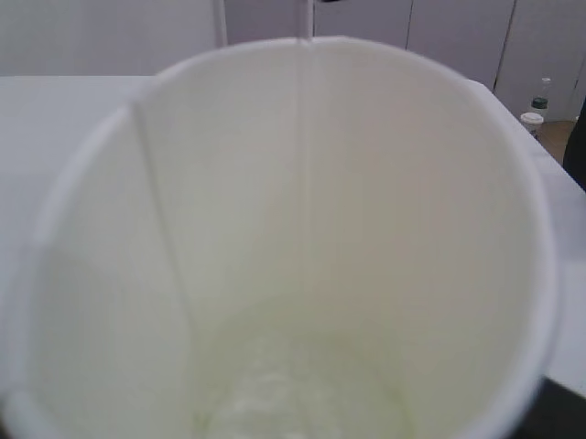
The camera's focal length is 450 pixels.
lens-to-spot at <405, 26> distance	1.69 meters
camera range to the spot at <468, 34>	1.68 meters
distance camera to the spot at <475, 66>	1.75 meters
